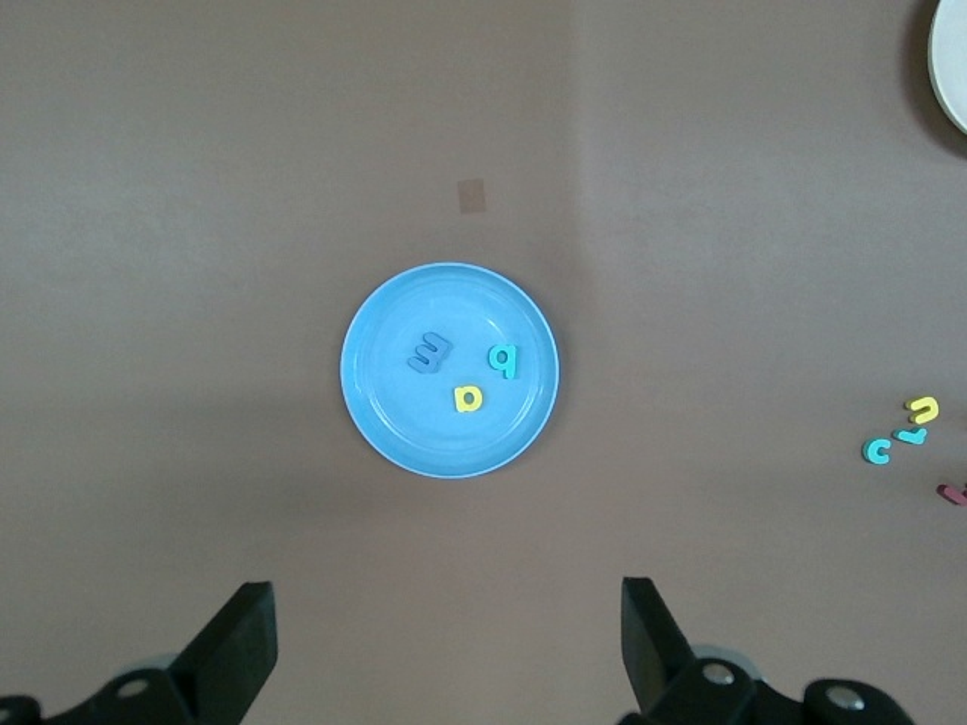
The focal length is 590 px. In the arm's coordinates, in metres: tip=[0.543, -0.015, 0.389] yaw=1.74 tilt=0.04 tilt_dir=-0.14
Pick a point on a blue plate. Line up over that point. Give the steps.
Blue plate: pixel (390, 413)
Going straight down, the gripper lands at: (483, 381)
Error right in the image ≈ -0.088 m
Error up in the image ≈ -0.029 m
Image right, in the arm's axes = (cos(yaw), sin(yaw)) = (cos(1.74), sin(1.74)) = (-0.168, 0.986)
Image up, in the arm's axes = (-sin(yaw), cos(yaw)) = (-0.986, -0.168)
Move = error right × image right + error up × image up = -0.088 × (-0.168, 0.986) + (-0.029) × (-0.986, -0.168) = (0.043, -0.082) m
Target = tip + move = (0.543, -0.015) + (0.043, -0.082) = (0.586, -0.097) m
Length of the move = √(0.043² + (-0.082)²) = 0.093 m
Lined up before the move (within 0.02 m)? 0.093 ≥ 0.02, so no
